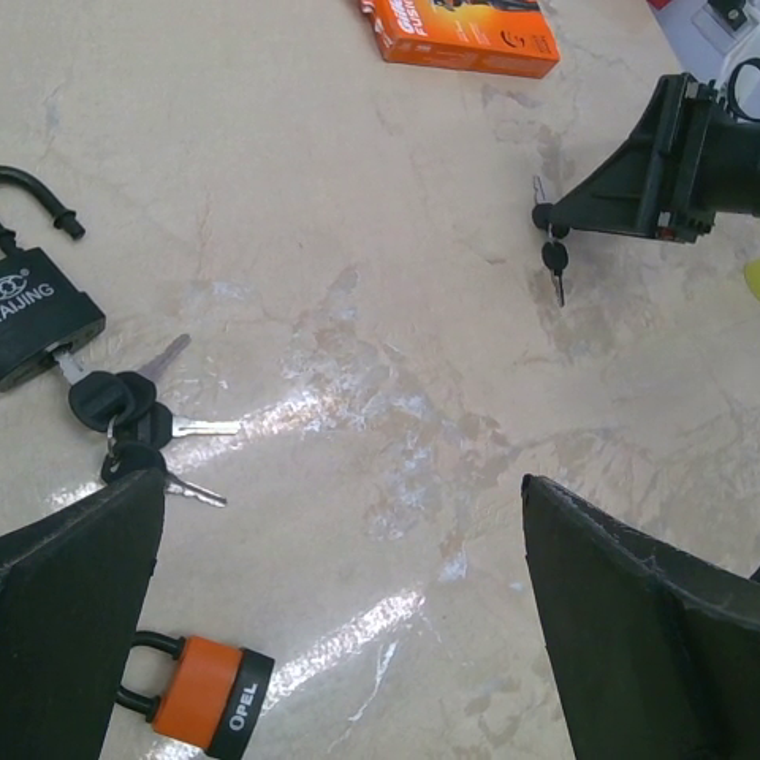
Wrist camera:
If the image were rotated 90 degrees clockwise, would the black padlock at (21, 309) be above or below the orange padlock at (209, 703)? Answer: above
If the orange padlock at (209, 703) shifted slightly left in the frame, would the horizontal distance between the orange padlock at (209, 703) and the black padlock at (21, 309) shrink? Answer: yes
